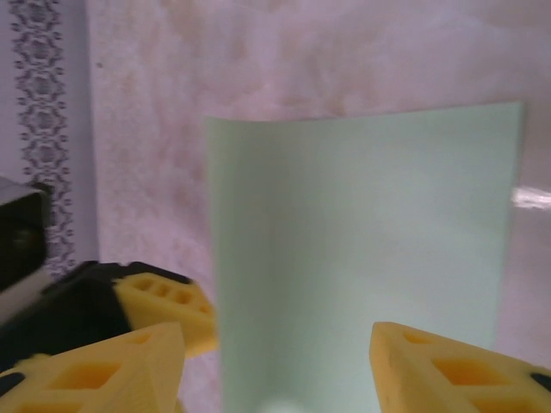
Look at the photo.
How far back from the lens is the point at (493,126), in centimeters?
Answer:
Approximately 11.2 cm.
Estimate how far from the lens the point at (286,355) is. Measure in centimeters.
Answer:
Approximately 20.7 cm.
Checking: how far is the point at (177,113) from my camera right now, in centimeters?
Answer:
Approximately 30.5 cm.
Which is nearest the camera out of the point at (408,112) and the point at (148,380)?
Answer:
The point at (148,380).
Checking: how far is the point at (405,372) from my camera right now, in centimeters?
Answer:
Approximately 6.9 cm.
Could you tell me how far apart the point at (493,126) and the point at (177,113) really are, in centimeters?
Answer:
Approximately 25.9 cm.
